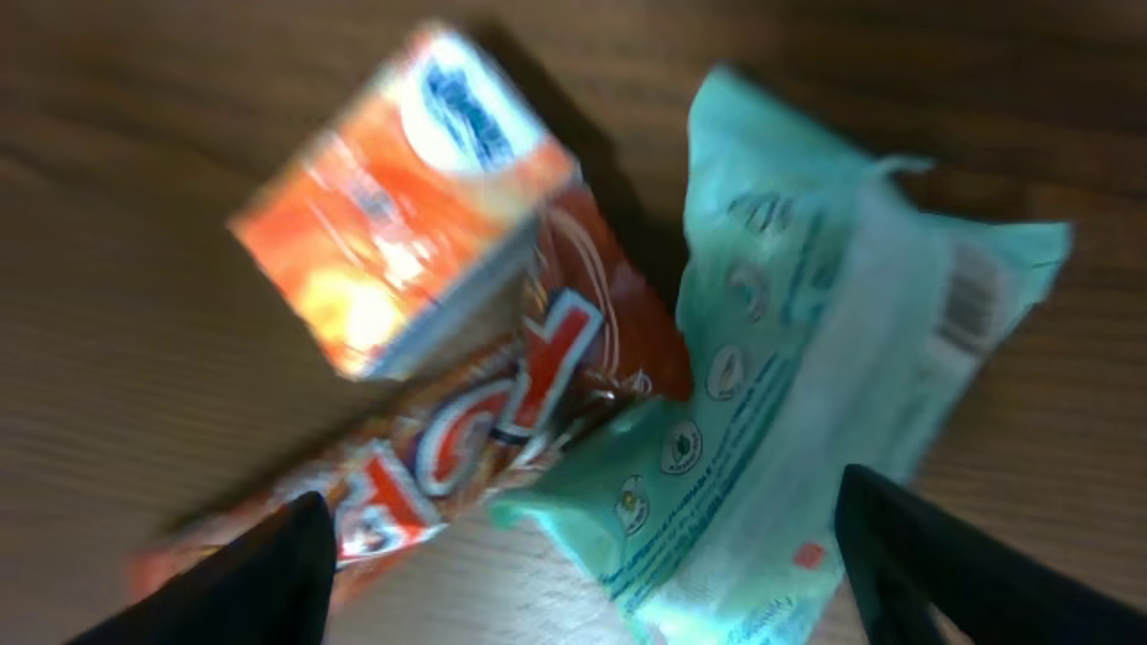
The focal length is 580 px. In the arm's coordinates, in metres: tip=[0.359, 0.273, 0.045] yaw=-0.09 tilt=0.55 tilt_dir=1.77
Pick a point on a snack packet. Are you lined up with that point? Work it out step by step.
Snack packet: at (384, 232)
Going straight down, the gripper lands at: (586, 504)
Gap right in the image ~ -0.047 m
Gap up in the image ~ 0.058 m
Image right, in the arm's axes = (cos(yaw), sin(yaw)) = (cos(-0.09), sin(-0.09)) = (0.996, -0.090)
Image up, in the arm's axes = (-sin(yaw), cos(yaw)) = (0.090, 0.996)
Move = gap right * image right + gap up * image up = -0.047 * (0.996, -0.090) + 0.058 * (0.090, 0.996) = (-0.042, 0.062) m
New position = tip + move = (0.359, 0.273) + (-0.042, 0.062) = (0.317, 0.335) m
Distance to move = sqrt((-0.042)**2 + 0.062**2) = 0.075 m
Lined up (within 0.02 m)? 0.075 >= 0.02, so no
